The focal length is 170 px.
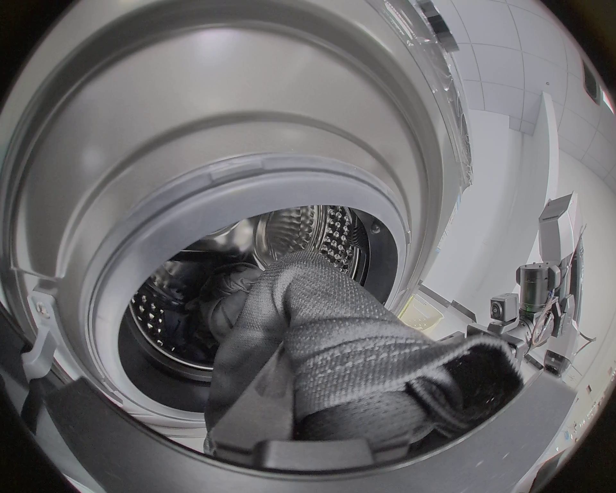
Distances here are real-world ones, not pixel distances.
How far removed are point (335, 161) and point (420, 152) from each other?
3.80 inches

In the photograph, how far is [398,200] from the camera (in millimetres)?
117

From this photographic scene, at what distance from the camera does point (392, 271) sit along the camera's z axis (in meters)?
0.179

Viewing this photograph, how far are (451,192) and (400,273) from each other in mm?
134

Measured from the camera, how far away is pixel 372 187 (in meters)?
0.086

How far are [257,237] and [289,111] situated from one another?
0.328 m

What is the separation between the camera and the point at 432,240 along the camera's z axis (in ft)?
0.666

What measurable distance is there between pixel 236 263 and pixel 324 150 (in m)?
0.344

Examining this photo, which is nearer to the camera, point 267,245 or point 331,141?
point 331,141

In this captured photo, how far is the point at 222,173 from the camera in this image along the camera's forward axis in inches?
1.91

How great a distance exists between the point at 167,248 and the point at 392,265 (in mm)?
192

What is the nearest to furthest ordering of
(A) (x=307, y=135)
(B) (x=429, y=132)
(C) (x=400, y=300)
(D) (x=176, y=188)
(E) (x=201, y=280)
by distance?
(D) (x=176, y=188)
(A) (x=307, y=135)
(B) (x=429, y=132)
(C) (x=400, y=300)
(E) (x=201, y=280)

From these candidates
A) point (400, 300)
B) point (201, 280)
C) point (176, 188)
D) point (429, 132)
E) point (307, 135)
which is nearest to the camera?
point (176, 188)

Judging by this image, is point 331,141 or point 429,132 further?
point 429,132

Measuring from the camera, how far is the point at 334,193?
0.073 m

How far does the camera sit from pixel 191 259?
0.322 m

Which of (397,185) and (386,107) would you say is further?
(397,185)

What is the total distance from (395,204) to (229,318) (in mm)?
289

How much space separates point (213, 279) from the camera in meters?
0.337

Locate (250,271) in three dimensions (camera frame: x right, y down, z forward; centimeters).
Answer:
(-11.9, 5.4, 34.7)

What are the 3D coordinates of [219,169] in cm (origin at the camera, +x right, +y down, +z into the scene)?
(-2.8, -2.5, 4.8)

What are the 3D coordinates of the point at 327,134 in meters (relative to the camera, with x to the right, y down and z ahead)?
(0.010, -0.051, 0.067)

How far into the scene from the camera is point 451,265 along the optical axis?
177.6 cm
